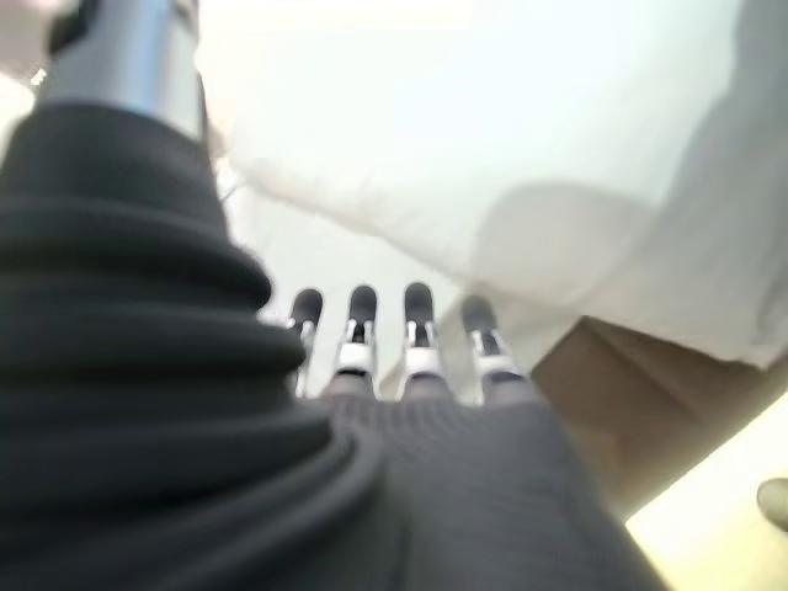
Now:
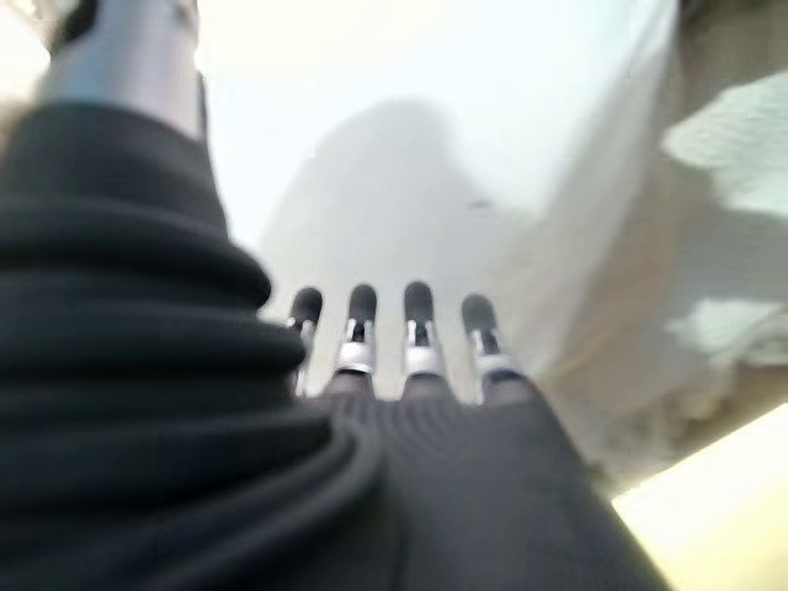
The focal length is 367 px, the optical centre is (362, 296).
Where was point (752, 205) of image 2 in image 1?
out of view
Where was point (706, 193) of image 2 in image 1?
out of view
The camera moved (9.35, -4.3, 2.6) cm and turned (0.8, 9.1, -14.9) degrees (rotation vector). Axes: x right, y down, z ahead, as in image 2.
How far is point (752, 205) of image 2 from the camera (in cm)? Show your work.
In image 1: out of view, so can't triangulate
Depth by eye ≈ 29.3 cm
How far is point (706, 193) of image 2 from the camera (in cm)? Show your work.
In image 1: out of view, so can't triangulate
Depth by eye ≈ 29.7 cm
